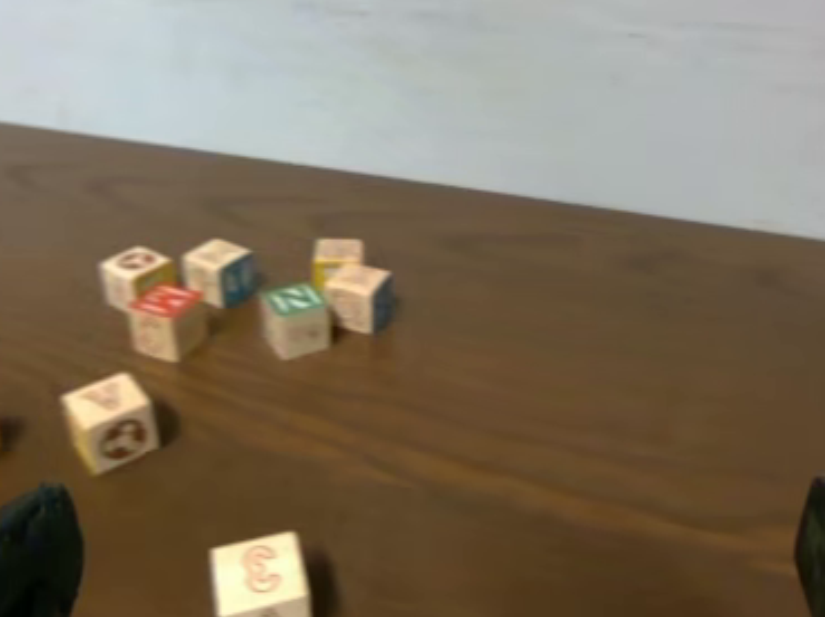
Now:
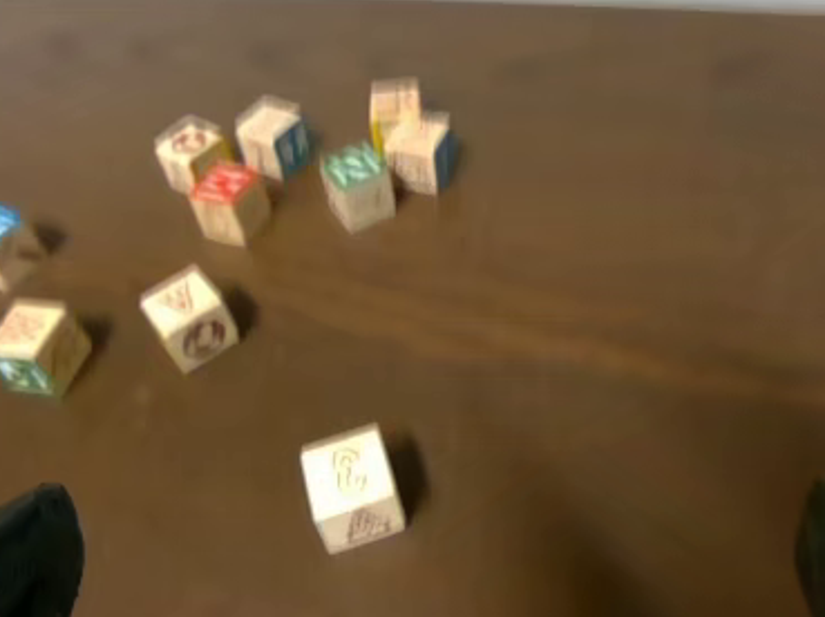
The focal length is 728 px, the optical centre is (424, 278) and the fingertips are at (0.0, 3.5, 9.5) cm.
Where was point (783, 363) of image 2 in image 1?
[691, 510]
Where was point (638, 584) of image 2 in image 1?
out of view
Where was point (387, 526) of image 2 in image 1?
out of view
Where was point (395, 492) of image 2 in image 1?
[308, 595]
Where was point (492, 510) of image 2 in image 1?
out of view
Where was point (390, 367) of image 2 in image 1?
[308, 486]
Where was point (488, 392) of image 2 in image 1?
[407, 516]
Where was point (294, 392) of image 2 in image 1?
[207, 503]
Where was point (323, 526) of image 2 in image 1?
out of view
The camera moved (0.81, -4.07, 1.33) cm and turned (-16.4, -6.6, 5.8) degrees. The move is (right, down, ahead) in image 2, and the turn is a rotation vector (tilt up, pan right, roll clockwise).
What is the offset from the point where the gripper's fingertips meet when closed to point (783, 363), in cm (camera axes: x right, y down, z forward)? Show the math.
In image 1: (691, 510)
Lens distortion: small
Without the rotation = (691, 510) rotated by (16.4, 6.6, -5.8) degrees = (789, 268)
Disparity in y = 268 - 363 = -95 px
Pixels from centre = 268 - 278 = -10 px
Depth = (focal length * move down - pixels from centre * move ahead) / disparity = (728 * (-4.07) - (-10) * 1.33) / (-95) = (-2962.96 - (-13.3)) / (-95) = -2949.66 / (-95) = 31.0 cm
Right of the camera = (x - centre x) * depth / focal length = (783 - 424) * 31.0 / 728 = 15.3 cm
Down from the camera = (y - centre y) * depth / focal length = (363 - 278) * 31.0 / 728 = 3.6 cm
Offset = (right, down, depth) - fingertips = (15.3, 3.6, 31.0) - (0.0, 3.5, 9.5) = (15.3, 0.1, 21.5) cm
Between the fingers? no
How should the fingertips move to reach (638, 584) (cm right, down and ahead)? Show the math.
In image 1: out of view, so can't triangulate
Depth ≈ 25.5 cm
Right of the camera = (x - centre x) * depth / focal length = (638 - 424) * 25.5 / 728 = 7.5 cm
Down from the camera = (y - centre y) * depth / focal length = (584 - 278) * 25.5 / 728 = 10.7 cm
Offset = (right, down, depth) - fingertips = (7.5, 10.7, 25.5) - (0.0, 3.5, 9.5) = (7.5, 7.2, 16.0) cm
Between the fingers? no
